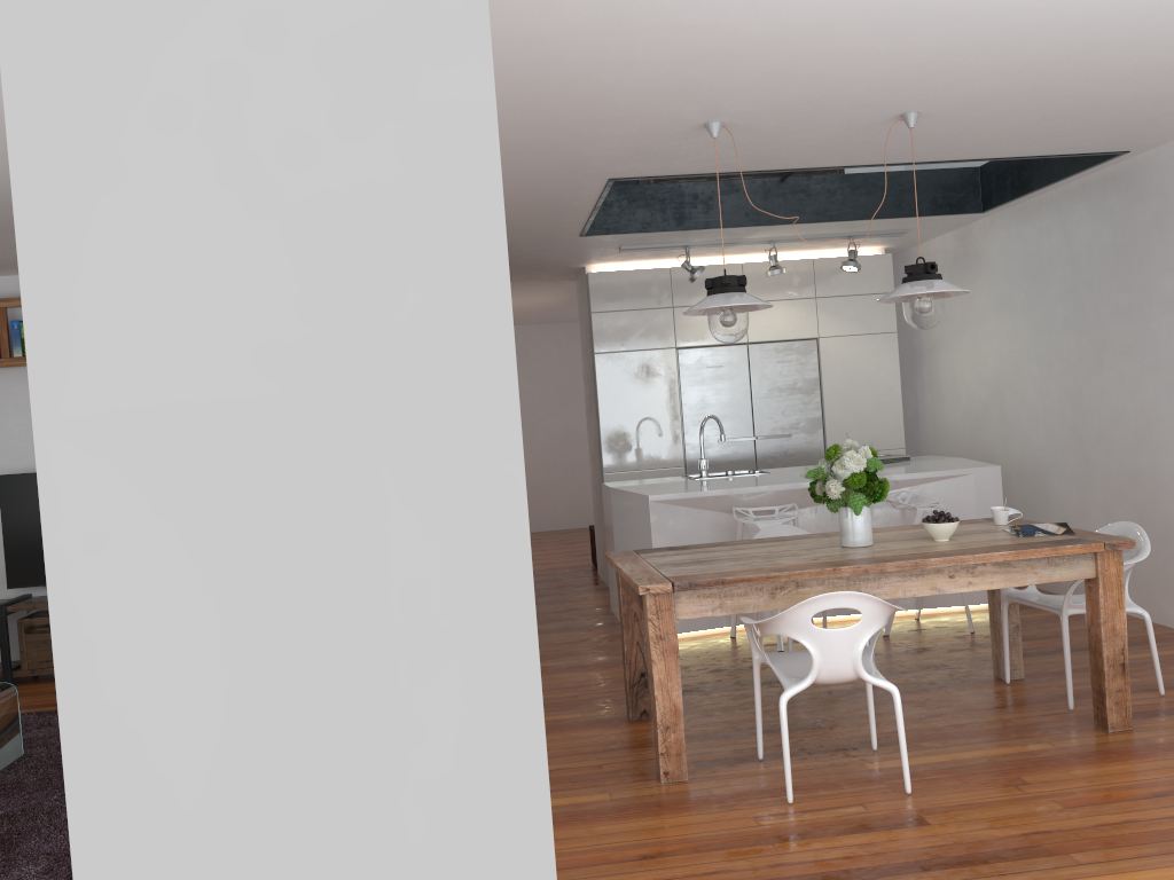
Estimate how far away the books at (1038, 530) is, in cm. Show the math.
Opposite edges: (1009, 530), (1072, 529)
Real size ≈ 26.2 cm
Size in the image = √((1072 - 1009)² + (530 - 529)²) = 63 px
Focal length ≈ 1020 px
Depth = focal length · real size / size in the image = 1020 · 26.2 / 63 = 424.2 cm
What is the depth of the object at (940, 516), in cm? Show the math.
Opposite edges: (921, 520), (959, 520)
Real size ≈ 15.6 cm
Size in the image = 959 - 921 = 38 px
Depth = focal length · real size / size in the image = 1020 · 15.6 / 38 = 418.7 cm
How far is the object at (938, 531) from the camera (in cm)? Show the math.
Opposite edges: (923, 526), (959, 524)
Real size ≈ 14.6 cm
Size in the image = √((959 - 923)² + (526 - 524)²) = 36 px
Depth = focal length · real size / size in the image = 1020 · 14.6 / 36 = 413.7 cm
